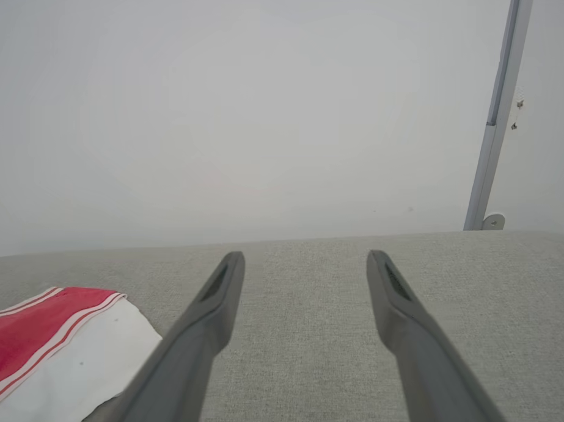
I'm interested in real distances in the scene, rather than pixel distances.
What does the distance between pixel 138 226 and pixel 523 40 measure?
0.758 metres

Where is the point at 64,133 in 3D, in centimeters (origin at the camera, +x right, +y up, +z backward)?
(-37.8, 13.6, -53.6)

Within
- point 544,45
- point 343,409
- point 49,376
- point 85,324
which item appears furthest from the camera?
point 544,45

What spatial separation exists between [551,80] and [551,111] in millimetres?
59

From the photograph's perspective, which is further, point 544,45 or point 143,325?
point 544,45

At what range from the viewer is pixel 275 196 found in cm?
57.5

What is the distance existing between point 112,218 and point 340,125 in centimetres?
48.2

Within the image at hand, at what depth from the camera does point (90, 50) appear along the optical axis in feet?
1.511

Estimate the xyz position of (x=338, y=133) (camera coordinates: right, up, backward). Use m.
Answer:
(0.095, 0.132, -0.507)

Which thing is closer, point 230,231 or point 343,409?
point 343,409

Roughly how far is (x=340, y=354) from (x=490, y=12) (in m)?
0.497

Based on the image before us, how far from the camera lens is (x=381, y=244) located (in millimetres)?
399

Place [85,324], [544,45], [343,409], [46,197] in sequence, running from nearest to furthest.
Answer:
[343,409]
[85,324]
[544,45]
[46,197]

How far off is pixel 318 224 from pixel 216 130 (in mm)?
258

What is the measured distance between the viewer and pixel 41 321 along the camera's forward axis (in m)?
0.319

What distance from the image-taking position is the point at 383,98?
18.59 inches

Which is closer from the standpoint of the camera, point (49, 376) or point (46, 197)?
point (49, 376)

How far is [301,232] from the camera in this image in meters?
0.610

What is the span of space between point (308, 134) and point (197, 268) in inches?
10.99

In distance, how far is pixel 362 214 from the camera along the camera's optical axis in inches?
22.92

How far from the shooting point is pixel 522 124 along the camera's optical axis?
52.5cm

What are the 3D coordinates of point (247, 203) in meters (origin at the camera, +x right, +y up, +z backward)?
(-0.067, 0.015, -0.587)

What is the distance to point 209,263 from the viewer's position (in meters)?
0.406
